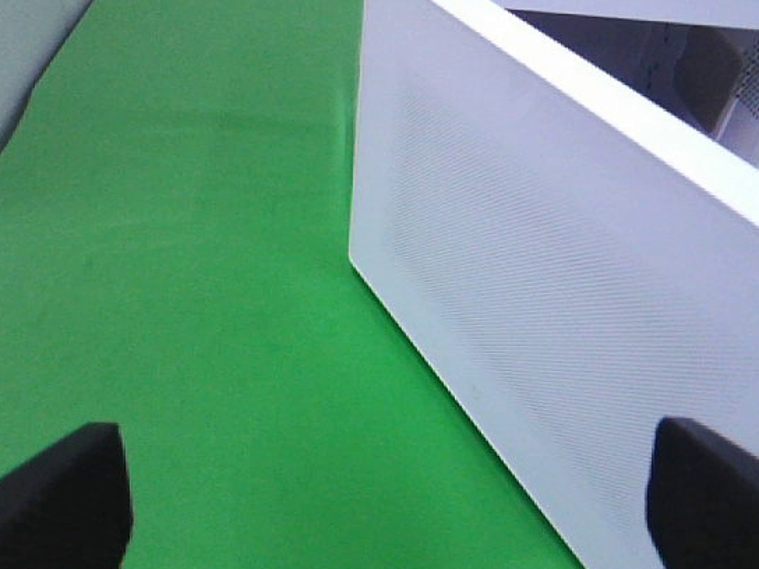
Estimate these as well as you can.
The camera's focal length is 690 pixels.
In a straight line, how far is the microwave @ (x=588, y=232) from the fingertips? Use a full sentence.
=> The distance separating the microwave @ (x=588, y=232) from the fingertips is 7.7 in.
